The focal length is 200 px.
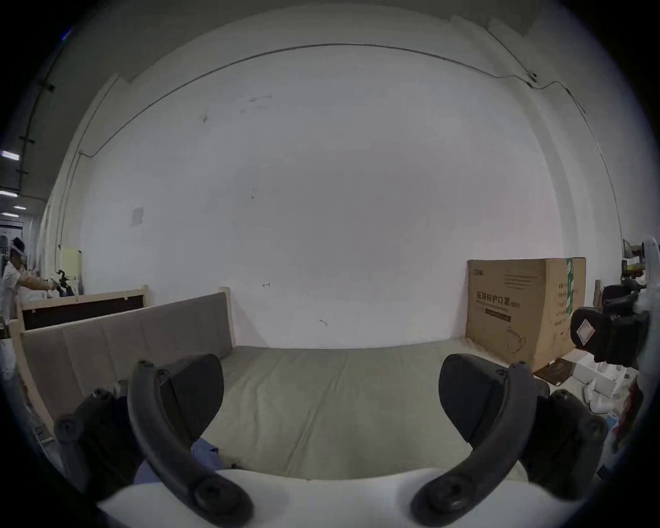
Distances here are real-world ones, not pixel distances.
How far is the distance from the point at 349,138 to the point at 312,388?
1386 mm

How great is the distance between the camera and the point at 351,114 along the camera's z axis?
109.2 cm

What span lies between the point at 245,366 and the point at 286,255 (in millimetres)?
650

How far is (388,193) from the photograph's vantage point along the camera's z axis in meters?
1.08

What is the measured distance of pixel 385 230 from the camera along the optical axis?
1079 mm

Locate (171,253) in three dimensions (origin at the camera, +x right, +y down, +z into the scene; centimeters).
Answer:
(-119.3, -8.6, 114.7)

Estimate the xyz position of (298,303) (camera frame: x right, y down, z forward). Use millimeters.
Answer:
(-183, 219, 1100)

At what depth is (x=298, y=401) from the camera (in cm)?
58.9

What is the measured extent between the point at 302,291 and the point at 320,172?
0.72 metres

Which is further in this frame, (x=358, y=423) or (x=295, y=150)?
(x=295, y=150)

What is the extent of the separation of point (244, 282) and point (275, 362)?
1.676ft

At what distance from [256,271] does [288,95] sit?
1358 mm

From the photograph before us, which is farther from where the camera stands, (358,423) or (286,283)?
(286,283)

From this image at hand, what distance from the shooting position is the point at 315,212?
3.609 ft

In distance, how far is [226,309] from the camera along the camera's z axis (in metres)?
1.06

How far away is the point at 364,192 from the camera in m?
1.09

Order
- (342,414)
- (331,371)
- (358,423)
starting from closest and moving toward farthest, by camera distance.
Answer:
(358,423)
(342,414)
(331,371)

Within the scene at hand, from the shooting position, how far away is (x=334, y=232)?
1094 mm

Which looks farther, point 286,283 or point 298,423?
point 286,283

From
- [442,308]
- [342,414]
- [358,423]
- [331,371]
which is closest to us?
[358,423]

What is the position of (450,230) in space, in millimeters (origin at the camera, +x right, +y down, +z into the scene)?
(741, -211, 1054)

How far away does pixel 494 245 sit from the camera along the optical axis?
1.01 m

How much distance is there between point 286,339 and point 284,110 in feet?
5.21
